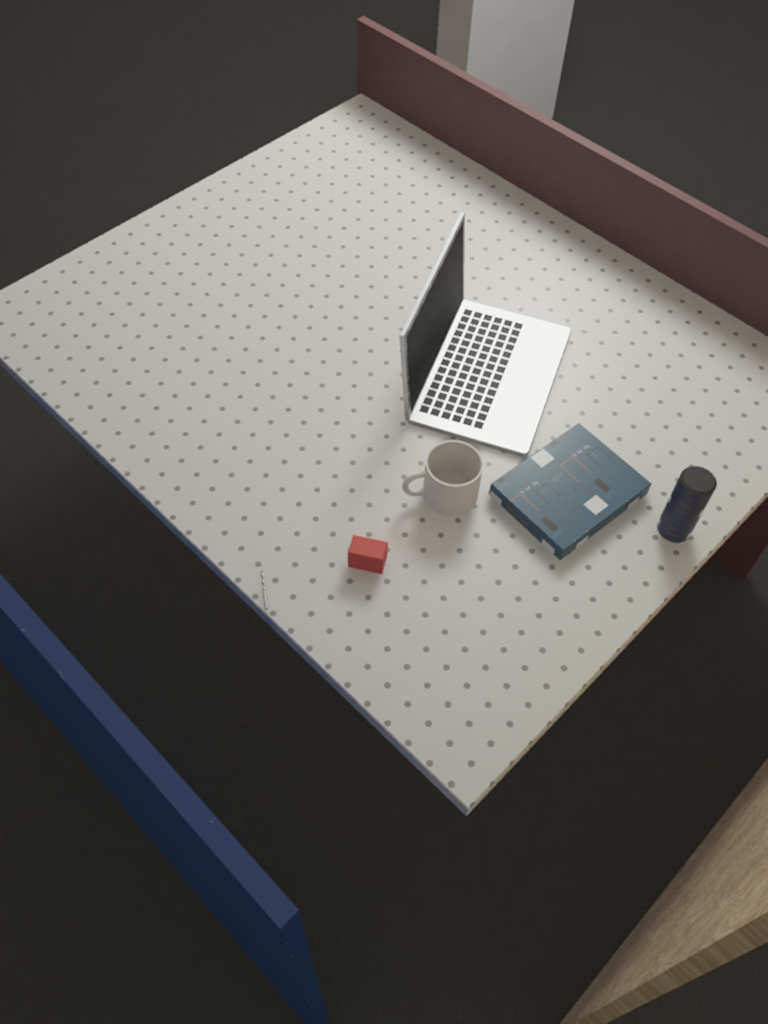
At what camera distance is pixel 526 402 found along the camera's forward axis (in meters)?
1.572

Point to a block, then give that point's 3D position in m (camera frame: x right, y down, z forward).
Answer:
[367,554], at (-0.024, 0.062, 1.359)

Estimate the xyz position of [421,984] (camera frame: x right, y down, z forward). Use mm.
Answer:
(67, 840, 1652)

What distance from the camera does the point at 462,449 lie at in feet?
4.738

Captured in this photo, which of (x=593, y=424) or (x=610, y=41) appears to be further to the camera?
(x=610, y=41)

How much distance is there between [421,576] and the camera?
1.389 m

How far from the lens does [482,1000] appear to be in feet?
5.378

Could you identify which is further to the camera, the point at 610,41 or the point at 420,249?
the point at 610,41

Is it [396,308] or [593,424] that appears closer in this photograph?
[593,424]

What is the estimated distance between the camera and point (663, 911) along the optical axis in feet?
4.829

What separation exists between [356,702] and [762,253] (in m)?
1.034

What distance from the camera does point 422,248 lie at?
1805 millimetres

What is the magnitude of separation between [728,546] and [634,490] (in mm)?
768

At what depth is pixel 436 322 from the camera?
155.4cm

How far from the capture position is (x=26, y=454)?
2298 mm

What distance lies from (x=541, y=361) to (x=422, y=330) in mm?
259

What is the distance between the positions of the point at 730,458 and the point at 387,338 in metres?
0.621

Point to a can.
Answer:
(686, 503)

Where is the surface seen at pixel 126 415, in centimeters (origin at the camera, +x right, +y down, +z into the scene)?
(-43.0, -16.1, 155.3)
